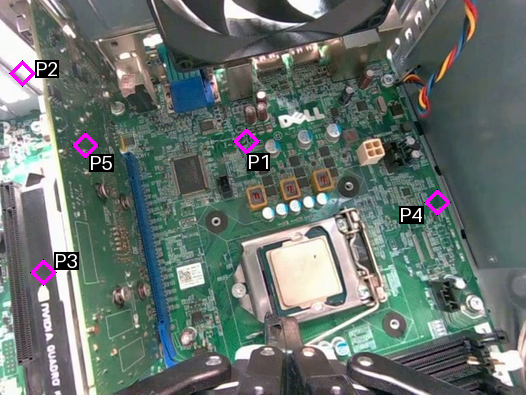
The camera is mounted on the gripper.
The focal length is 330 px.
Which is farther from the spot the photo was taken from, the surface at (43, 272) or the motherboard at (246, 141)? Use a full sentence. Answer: Of the surface at (43, 272) and the motherboard at (246, 141), the one sitting further away is the motherboard at (246, 141).
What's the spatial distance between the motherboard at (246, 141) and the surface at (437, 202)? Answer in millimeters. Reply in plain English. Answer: Straight-line distance, the motherboard at (246, 141) to the surface at (437, 202): 111 mm.
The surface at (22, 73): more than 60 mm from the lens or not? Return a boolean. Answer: True
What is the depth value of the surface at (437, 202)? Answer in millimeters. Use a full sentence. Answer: The surface at (437, 202) sits 178 mm from the camera.
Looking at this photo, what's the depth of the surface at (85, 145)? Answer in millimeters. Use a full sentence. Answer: From where the picture was taken, the surface at (85, 145) is about 125 mm away.
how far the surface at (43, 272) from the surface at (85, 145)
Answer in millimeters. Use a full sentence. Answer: The distance of the surface at (43, 272) from the surface at (85, 145) is about 51 mm.
